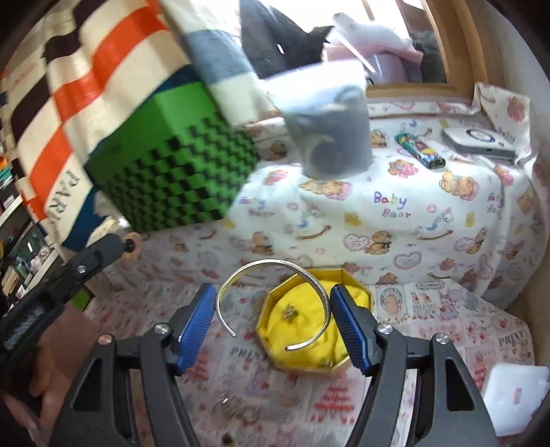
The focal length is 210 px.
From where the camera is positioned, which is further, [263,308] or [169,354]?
[263,308]

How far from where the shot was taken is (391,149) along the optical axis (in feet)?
0.642

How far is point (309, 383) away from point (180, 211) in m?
0.227

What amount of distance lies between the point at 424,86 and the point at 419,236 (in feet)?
0.743

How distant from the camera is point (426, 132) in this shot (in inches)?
7.38

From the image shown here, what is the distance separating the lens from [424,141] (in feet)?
0.569

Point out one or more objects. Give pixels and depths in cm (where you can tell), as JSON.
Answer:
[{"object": "yellow octagonal jewelry box", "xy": [357, 287], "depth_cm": 21.0}, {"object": "small earring", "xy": [290, 313], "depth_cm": 22.6}, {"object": "lighter", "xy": [419, 151], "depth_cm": 16.0}, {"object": "silver open cuff bangle", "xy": [275, 266]}]

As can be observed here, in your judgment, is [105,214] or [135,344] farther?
[105,214]

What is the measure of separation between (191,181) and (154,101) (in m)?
0.080

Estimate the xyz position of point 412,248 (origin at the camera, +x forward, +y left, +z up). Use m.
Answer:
(0.193, -0.151, -0.018)

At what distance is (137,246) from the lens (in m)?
0.135

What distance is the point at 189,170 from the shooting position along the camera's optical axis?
0.542 feet

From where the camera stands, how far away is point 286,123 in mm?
173

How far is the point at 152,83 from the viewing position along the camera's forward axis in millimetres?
205

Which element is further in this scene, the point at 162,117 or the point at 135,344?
the point at 162,117

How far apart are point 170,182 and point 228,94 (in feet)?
0.335

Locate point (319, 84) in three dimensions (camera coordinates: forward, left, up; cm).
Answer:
(12.8, -3.5, 11.2)

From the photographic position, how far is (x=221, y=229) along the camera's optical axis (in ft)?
0.787
